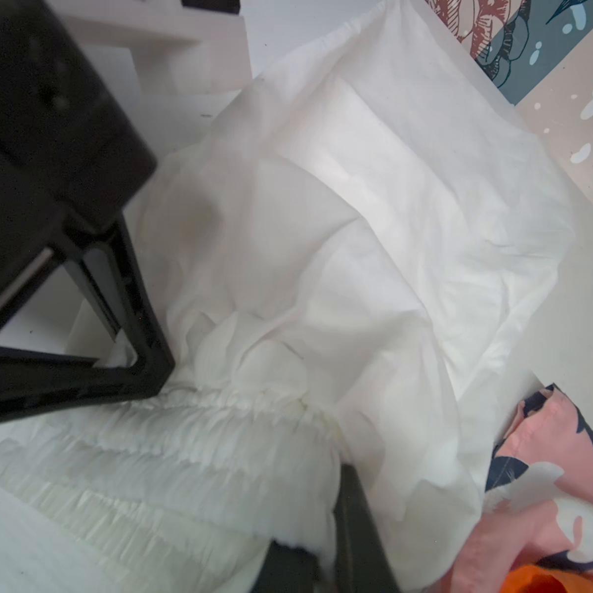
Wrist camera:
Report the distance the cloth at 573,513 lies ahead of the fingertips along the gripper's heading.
Approximately 7.3 centimetres.
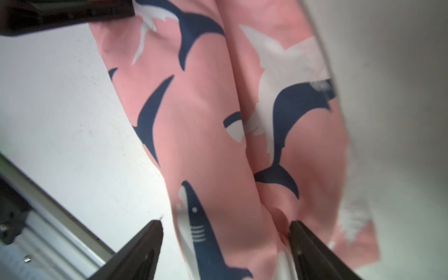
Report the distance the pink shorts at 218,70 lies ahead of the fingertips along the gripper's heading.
Approximately 4.5 centimetres.
